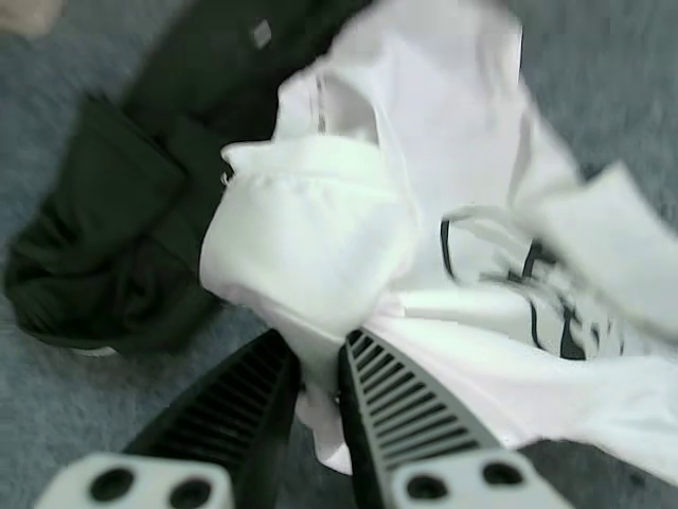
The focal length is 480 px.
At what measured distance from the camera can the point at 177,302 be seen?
0.311 m

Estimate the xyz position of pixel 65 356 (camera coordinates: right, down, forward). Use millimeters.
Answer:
(-178, 71, 324)

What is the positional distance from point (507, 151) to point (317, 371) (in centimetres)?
19.0

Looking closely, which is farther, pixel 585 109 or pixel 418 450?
pixel 585 109

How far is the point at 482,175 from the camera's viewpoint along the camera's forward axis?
0.841ft

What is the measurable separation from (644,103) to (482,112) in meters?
0.118

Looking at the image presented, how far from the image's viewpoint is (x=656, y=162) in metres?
0.298

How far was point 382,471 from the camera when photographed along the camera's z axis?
0.078 metres

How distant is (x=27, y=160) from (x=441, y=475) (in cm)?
39.7

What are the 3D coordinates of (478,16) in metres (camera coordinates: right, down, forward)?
(0.086, -0.136, 0.281)

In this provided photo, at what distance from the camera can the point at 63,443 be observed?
31.7cm

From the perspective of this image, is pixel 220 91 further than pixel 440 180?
Yes

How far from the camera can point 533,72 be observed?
30.7cm

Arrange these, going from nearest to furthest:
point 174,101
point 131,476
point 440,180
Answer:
point 131,476
point 440,180
point 174,101

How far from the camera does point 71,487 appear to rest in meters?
0.067

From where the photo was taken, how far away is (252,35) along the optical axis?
0.334 meters

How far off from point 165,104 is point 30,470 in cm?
25.8

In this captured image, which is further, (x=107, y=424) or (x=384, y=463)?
(x=107, y=424)

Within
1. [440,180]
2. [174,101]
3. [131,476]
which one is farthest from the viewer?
[174,101]

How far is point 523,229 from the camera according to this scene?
247 millimetres

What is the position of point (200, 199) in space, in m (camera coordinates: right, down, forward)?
(-0.084, -0.033, 0.313)

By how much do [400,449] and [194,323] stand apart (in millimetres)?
253

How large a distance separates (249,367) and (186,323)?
21.9 cm
